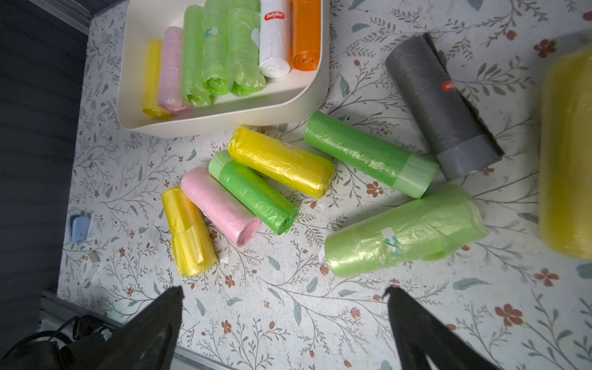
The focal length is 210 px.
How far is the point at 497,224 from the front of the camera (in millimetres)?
212

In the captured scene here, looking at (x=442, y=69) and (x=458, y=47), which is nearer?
(x=442, y=69)

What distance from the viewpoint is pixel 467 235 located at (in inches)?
7.15

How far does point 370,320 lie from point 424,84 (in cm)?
25.4

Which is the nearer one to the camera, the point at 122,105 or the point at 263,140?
the point at 263,140

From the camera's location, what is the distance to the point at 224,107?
363 millimetres

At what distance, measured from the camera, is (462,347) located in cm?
6.1

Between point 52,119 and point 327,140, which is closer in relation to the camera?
point 327,140

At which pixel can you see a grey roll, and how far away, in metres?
(439, 106), 0.209 metres

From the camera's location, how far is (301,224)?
294mm

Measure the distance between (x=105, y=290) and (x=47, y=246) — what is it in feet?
0.91

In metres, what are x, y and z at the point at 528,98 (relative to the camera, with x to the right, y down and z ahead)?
(0.247, -0.079, 0.212)

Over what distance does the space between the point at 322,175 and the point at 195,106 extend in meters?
0.28

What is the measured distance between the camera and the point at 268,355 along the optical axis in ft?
0.96

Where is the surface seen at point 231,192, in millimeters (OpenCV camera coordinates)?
(-81, 15, 304)

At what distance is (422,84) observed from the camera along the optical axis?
21.7 cm

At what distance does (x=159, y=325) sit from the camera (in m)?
0.08

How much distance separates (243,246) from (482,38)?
390 millimetres
